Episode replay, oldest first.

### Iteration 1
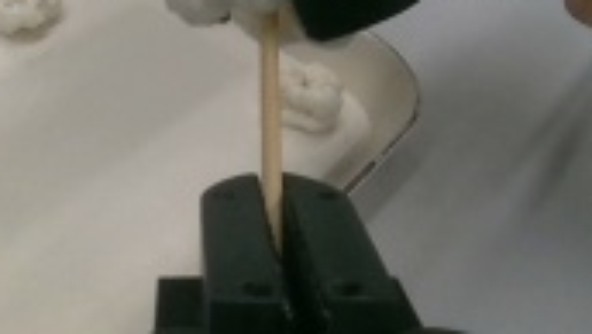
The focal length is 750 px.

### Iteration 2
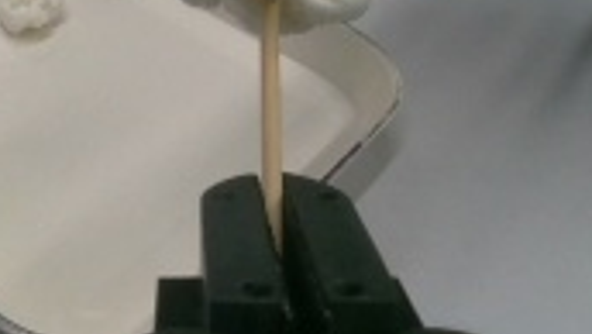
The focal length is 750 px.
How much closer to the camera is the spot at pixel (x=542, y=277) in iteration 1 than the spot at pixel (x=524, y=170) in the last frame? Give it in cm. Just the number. 4.4

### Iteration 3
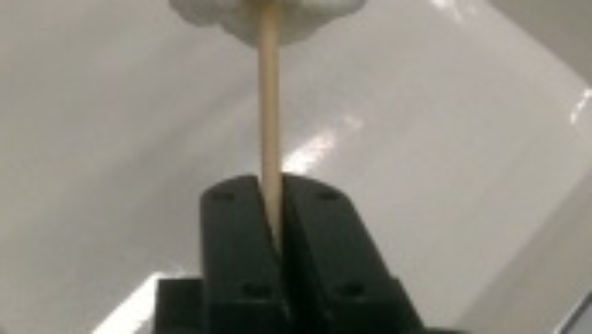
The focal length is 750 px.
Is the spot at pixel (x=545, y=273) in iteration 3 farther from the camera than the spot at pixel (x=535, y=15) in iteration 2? No
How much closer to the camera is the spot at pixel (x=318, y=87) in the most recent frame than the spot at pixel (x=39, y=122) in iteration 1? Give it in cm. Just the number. 2.7
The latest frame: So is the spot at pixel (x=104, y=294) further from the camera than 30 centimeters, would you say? No
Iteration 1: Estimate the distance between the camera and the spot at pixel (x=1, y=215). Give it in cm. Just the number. 16.9
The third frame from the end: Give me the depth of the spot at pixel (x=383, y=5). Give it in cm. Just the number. 9.8
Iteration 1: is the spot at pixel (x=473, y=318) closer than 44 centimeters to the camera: Yes
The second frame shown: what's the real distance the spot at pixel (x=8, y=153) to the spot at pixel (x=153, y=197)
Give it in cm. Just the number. 4.1
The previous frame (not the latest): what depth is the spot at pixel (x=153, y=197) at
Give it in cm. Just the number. 19.4
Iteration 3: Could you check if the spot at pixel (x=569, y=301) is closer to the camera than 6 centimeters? No
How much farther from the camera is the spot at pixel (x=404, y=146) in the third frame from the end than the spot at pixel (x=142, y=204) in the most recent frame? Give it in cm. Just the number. 8.5
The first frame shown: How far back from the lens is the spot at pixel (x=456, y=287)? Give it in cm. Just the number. 19.3
